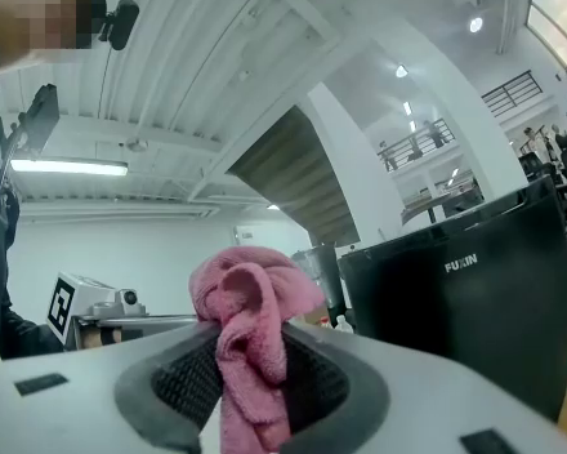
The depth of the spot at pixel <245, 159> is 8.3 feet.
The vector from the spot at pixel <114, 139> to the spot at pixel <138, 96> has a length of 1.7 feet.
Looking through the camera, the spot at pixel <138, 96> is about 4.1 feet away.
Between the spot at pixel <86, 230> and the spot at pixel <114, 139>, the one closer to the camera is the spot at pixel <114, 139>.
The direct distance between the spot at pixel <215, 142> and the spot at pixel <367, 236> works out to 6.7 feet.
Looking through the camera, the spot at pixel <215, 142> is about 7.3 feet away.
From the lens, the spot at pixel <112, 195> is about 7.6 feet away.
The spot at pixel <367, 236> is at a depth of 4.9 feet.
